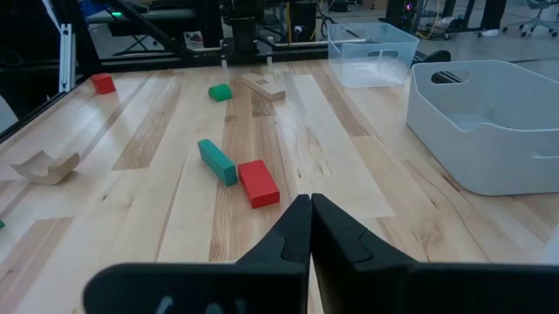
Moving straight along its axis, the tool tip reaches the level of the small green block @ 220,92 after 42 centimetres.
The left/right gap between the gripper fingers and the red block @ 260,187 measures 3 centimetres to the left.
The gripper's remaining advance to be level with the red block @ 260,187 is 16 centimetres.
